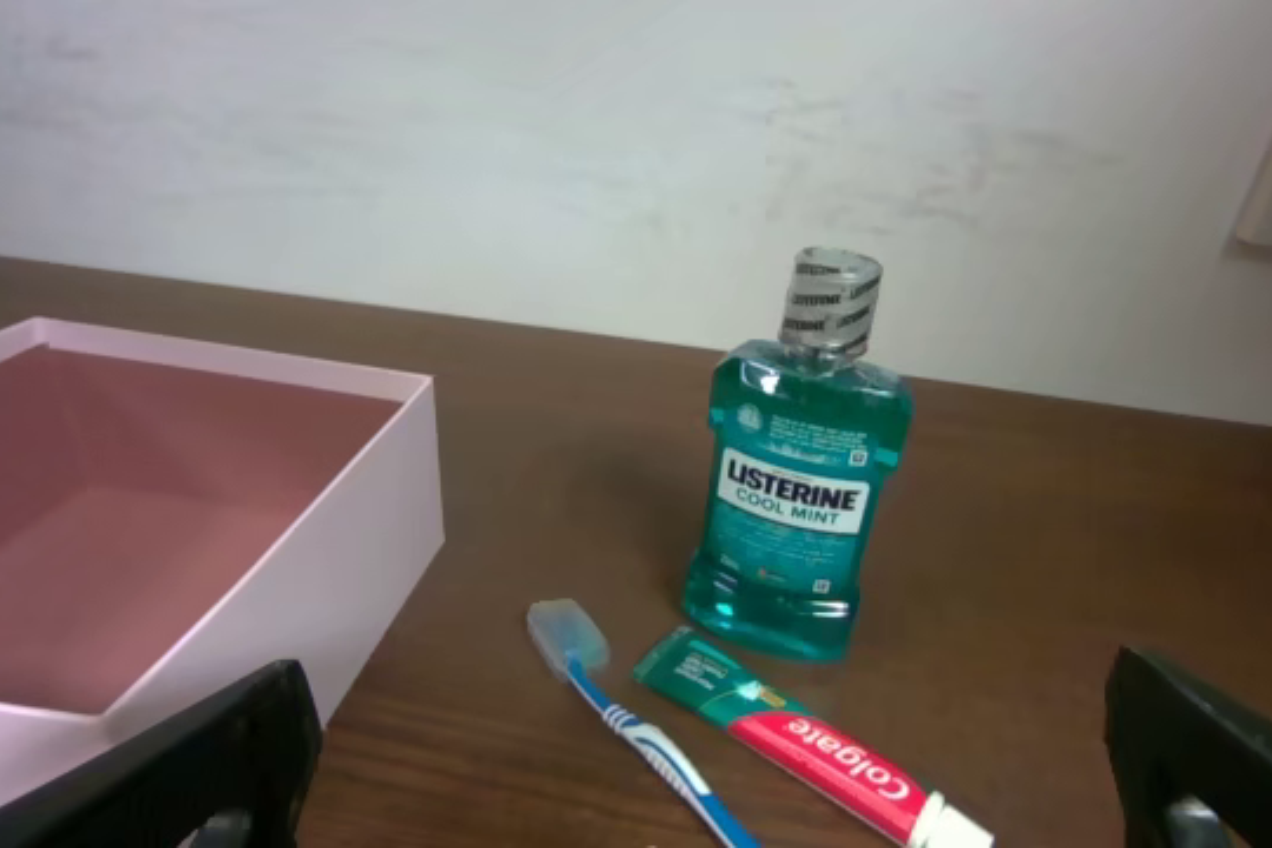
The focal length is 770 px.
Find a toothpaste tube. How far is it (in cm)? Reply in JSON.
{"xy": [686, 670], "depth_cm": 31.2}
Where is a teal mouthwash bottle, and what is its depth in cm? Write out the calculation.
Position in the image: (809, 403)
Edges: (710, 423), (887, 473)
Apparent size = sqrt((887 - 710)^2 + (473 - 423)^2) = 184 px
Real size ≈ 7.1 cm
Depth = focal length * real size / apparent size = 770 * 7.1 / 184 = 29.7 cm
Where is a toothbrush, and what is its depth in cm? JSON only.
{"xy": [561, 627], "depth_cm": 32.9}
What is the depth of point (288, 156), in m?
0.596
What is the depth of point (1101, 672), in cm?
35.0
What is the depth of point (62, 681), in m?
0.290
